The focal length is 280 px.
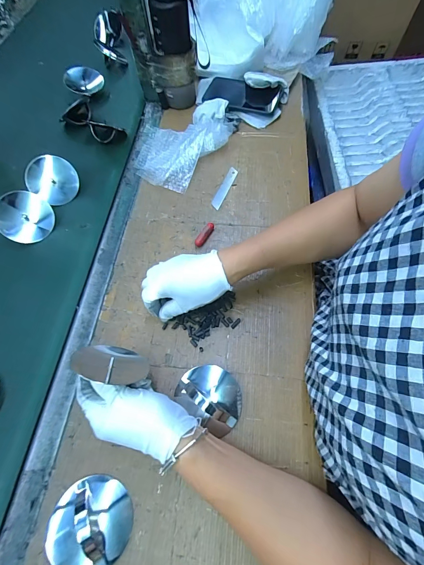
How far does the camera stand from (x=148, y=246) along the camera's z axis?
0.47 m

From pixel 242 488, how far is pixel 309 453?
4.31 inches

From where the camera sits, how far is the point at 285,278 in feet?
1.43

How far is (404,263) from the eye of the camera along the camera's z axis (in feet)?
0.62

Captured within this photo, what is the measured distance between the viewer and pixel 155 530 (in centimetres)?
30.3

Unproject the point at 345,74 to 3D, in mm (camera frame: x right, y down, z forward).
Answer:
(373, -581, 791)

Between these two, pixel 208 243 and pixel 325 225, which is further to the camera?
pixel 208 243

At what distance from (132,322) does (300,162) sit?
1.406 ft

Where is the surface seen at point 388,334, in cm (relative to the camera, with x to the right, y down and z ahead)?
(11.7, 3.4, 18.7)

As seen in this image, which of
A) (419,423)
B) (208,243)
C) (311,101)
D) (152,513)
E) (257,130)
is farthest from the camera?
(311,101)

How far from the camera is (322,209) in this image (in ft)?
1.20

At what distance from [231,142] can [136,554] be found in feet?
2.12

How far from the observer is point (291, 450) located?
33.5cm

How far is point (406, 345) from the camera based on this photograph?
174 mm

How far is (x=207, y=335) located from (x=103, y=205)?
0.32m

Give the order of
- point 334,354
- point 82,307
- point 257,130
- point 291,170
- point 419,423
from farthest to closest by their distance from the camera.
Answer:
1. point 257,130
2. point 291,170
3. point 82,307
4. point 334,354
5. point 419,423

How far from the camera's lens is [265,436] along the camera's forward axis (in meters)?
0.34

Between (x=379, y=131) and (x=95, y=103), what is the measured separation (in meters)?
0.68

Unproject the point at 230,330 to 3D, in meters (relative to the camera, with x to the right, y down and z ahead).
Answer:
(0.027, 0.068, 0.401)

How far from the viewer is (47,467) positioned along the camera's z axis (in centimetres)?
33.3

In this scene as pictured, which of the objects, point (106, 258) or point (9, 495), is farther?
point (106, 258)

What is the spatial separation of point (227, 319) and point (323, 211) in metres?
0.19

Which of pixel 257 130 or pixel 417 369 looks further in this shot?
pixel 257 130
